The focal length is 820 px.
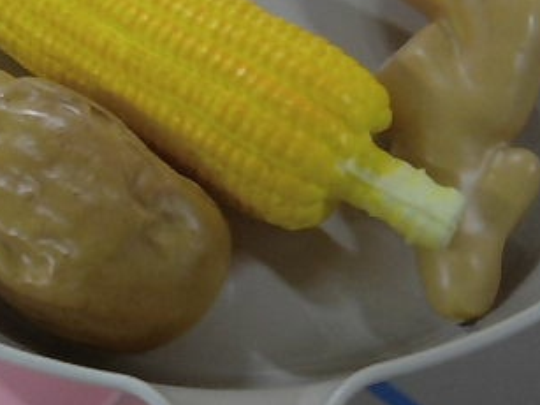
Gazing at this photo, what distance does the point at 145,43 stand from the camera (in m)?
0.187

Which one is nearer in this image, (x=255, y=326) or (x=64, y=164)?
(x=64, y=164)

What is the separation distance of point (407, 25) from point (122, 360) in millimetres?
118

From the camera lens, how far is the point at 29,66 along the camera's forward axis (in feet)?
0.634

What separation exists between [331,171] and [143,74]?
0.049 meters

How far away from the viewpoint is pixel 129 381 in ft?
0.529

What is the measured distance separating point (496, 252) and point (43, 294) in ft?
0.349

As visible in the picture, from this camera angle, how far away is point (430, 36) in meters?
0.209

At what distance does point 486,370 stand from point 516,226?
25.1 cm

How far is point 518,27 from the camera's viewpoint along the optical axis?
0.676 feet

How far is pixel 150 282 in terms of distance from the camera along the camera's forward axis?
7.11 inches

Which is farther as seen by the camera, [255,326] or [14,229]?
[255,326]

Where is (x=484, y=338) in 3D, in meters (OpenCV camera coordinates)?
(0.046, 0.029, 0.179)

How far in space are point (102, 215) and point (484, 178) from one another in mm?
91

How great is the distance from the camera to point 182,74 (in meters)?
0.186

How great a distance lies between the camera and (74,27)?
192 mm

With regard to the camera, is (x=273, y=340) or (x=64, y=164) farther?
(x=273, y=340)

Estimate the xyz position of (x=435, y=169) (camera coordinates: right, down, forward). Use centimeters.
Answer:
(4.0, -0.8, 20.2)

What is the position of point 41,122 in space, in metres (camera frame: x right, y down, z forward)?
(-0.050, -0.018, 0.177)

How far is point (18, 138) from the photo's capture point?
0.177 meters

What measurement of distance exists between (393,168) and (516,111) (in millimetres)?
35
